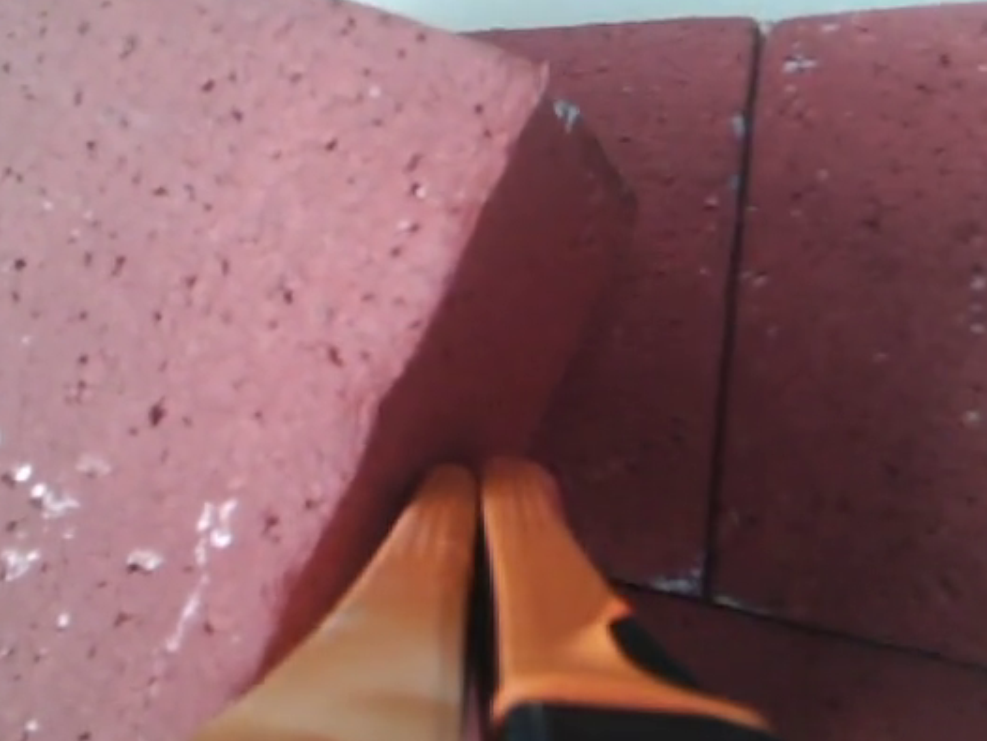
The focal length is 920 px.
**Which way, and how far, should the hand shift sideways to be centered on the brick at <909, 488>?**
Right 3 in.

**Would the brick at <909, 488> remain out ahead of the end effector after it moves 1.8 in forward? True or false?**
False.

